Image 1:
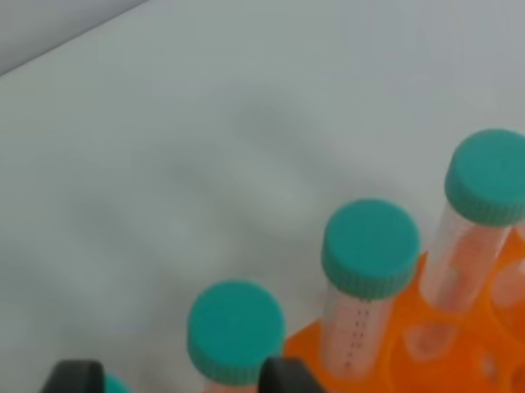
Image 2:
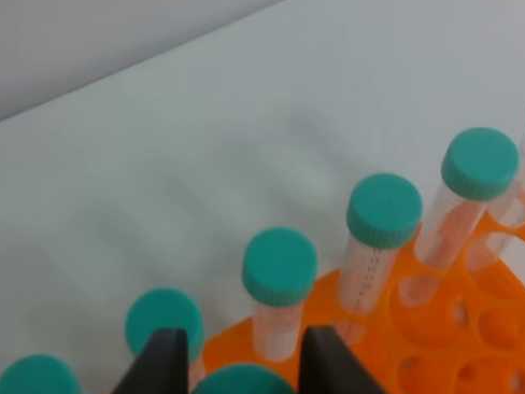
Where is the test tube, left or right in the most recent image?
right
